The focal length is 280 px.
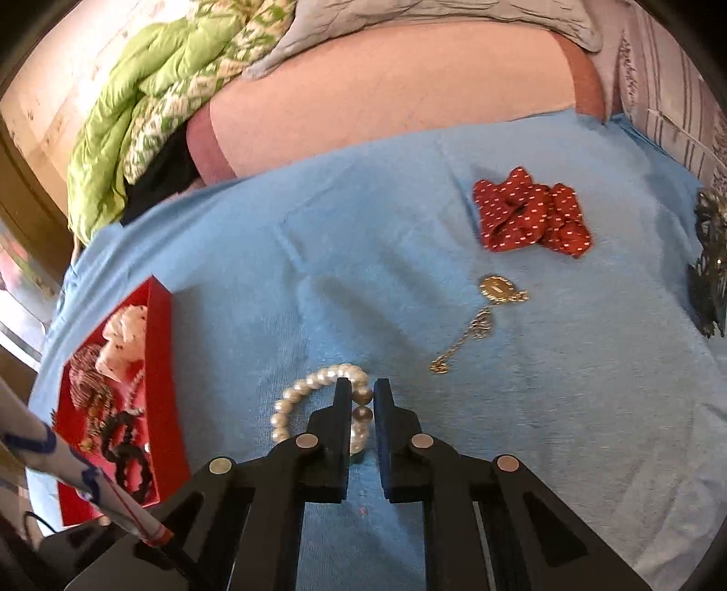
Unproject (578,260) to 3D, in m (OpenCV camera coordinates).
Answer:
(0.162, -0.039, 0.155)

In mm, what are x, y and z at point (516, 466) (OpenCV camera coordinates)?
(47, 45, 64)

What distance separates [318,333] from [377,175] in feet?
0.646

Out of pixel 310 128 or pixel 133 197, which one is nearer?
pixel 310 128

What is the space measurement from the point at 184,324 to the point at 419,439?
0.248 metres

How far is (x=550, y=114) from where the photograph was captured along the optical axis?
288 millimetres

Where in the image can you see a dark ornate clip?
[709,273]

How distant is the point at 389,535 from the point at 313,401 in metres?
0.090

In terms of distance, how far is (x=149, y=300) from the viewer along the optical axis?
0.221m

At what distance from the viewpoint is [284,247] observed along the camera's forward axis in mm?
250

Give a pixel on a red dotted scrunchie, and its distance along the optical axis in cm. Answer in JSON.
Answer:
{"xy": [529, 215], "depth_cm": 15.1}

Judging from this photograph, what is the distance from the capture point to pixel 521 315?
0.151 meters

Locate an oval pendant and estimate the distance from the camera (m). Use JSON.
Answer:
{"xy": [496, 289], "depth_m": 0.166}

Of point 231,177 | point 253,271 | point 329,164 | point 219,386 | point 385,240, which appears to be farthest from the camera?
point 231,177

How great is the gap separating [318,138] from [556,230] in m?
0.375

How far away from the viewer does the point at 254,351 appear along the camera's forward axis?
0.194 m

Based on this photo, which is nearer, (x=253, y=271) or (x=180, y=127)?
(x=253, y=271)

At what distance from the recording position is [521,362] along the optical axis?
0.137 m

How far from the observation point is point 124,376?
0.210 m

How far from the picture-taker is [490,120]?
329 millimetres
